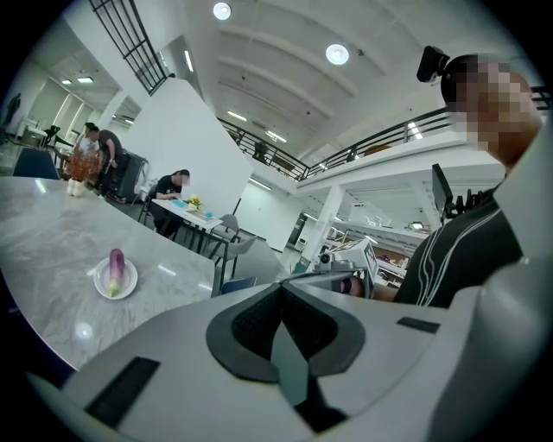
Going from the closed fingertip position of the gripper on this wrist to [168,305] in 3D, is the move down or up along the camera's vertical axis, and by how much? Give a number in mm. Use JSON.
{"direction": "down", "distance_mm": 183}

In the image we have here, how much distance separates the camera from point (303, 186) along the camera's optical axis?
4.626 m

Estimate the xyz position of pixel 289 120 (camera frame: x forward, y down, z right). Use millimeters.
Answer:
(5633, -5023, 588)

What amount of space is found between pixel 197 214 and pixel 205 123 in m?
2.880

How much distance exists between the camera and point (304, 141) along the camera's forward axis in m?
6.620

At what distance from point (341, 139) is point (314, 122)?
1.683 meters

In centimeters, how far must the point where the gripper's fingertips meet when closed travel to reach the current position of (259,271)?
284.8

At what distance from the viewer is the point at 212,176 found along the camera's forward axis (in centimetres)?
284.3

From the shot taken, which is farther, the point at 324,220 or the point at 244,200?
the point at 244,200

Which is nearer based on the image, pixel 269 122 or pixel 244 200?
pixel 244 200

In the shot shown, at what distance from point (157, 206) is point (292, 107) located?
254.16 inches

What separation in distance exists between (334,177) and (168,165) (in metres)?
3.965

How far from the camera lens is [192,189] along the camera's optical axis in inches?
104.75

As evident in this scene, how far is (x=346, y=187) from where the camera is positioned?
2.685 m

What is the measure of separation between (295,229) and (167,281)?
5.880 m

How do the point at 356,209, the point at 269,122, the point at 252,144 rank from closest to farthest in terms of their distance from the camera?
the point at 356,209
the point at 252,144
the point at 269,122

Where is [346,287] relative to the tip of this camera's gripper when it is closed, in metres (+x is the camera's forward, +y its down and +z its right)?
(0.065, 0.052, 0.098)

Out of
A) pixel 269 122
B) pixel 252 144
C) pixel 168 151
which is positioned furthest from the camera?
pixel 269 122

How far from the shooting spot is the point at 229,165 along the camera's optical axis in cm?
299.8

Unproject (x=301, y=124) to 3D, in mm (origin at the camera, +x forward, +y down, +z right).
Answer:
(5617, -4758, 1184)

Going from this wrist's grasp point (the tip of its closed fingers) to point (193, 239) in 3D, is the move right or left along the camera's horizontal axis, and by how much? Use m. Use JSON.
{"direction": "left", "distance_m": 0.986}

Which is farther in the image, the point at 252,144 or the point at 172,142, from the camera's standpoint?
the point at 252,144

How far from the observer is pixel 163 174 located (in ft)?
7.763

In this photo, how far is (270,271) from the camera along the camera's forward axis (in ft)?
9.955

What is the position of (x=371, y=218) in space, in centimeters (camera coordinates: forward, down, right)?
(175.4, -1.7, 143.5)

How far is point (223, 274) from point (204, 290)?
4.126 ft

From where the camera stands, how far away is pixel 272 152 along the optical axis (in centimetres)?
480.4
